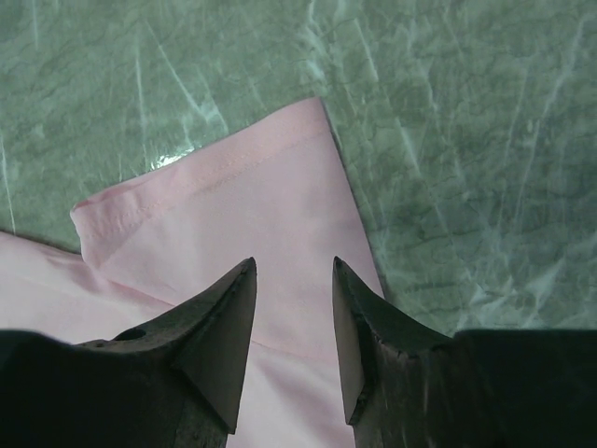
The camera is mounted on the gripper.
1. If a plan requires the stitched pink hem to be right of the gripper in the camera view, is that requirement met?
no
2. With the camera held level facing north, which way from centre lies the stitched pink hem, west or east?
west
